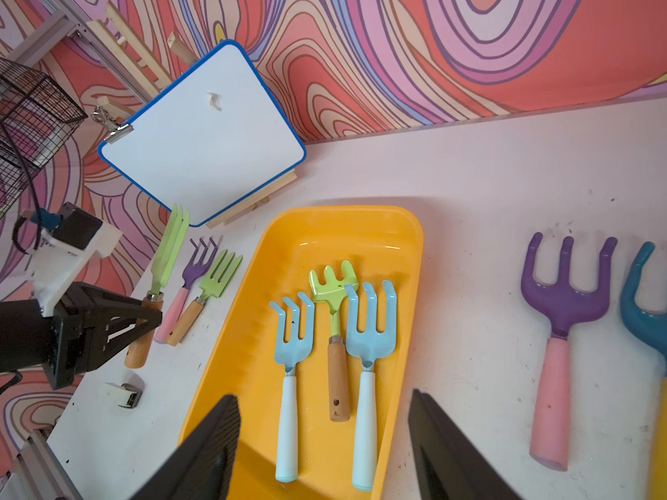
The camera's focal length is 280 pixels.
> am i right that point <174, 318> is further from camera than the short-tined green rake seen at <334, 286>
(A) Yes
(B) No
(A) Yes
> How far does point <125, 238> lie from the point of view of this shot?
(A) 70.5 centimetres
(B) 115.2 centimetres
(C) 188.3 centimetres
(A) 70.5 centimetres
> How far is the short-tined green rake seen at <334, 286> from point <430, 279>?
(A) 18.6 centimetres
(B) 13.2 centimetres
(B) 13.2 centimetres
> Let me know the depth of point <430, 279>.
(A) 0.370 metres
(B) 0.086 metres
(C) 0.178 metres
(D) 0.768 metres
(A) 0.370 metres
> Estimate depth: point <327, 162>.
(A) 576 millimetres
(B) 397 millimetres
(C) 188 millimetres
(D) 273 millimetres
(A) 576 millimetres
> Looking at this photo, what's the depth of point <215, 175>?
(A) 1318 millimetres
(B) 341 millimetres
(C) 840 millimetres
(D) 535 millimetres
(D) 535 millimetres
